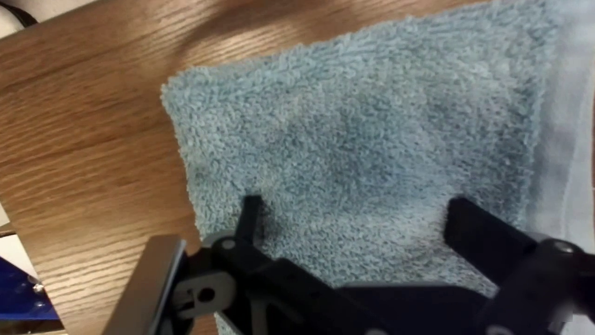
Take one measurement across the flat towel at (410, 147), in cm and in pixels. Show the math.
Real size ≈ 17.5 cm
Edge pixels: (180, 147), (576, 147)
Apparent size = 576 − 180 = 396 px
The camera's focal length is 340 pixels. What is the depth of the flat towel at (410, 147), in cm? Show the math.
Distance from the camera = focal length × real size ÷ apparent size = 340 × 17.5 ÷ 396 = 15.0 cm
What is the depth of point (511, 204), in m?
0.155
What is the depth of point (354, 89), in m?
0.146
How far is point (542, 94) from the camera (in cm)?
14.1
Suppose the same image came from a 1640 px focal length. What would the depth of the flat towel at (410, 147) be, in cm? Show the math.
Distance from the camera = focal length × real size ÷ apparent size = 1640 × 17.5 ÷ 396 = 72.5 cm
